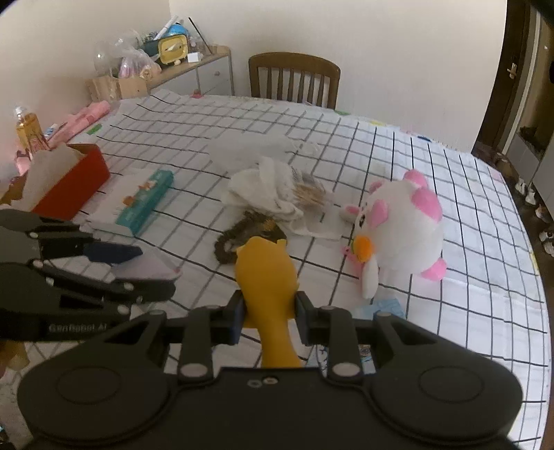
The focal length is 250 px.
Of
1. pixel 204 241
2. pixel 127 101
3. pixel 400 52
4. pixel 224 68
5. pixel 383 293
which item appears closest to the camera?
pixel 383 293

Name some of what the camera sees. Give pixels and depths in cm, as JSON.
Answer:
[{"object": "soft yellow rubber toy", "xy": [266, 270], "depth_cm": 13.0}]

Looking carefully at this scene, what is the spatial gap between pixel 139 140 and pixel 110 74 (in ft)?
1.806

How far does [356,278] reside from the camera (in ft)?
0.803

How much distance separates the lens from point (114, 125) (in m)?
0.514

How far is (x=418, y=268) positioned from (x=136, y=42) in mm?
1177

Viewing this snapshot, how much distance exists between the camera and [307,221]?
0.297 m

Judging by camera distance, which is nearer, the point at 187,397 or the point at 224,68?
the point at 187,397

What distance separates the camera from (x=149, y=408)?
0.131 ft

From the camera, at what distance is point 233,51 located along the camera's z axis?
104.4 centimetres

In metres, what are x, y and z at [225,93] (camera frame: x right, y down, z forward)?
(-0.231, -0.717, 1.144)

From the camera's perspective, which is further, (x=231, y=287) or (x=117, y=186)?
(x=117, y=186)

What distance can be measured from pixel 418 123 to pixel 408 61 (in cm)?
31.0

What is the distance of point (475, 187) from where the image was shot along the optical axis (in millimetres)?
347

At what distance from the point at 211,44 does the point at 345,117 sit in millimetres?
1028

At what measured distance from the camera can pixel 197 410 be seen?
4.3 centimetres

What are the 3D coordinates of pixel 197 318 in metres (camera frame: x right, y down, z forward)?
(-0.026, 0.029, 0.085)

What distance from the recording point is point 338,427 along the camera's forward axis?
1.51 inches
